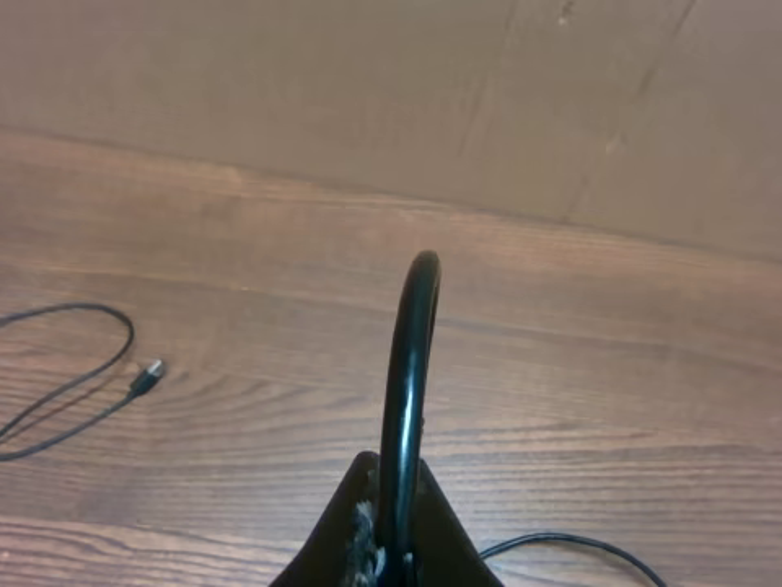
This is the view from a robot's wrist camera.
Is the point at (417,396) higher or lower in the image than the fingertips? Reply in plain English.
In the image, the point at (417,396) appears higher than the fingertips.
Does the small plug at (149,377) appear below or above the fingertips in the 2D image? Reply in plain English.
The small plug at (149,377) appears above the fingertips in the 2D image.
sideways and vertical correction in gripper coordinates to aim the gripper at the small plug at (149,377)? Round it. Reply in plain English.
The sideways and vertical offset from the gripper's axis to the small plug at (149,377) is 8 in to the left and 7 in down.
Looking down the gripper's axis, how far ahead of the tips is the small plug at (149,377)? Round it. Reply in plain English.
Depth-wise, along the approach, the small plug at (149,377) lies in front of the fingers by 11 in.
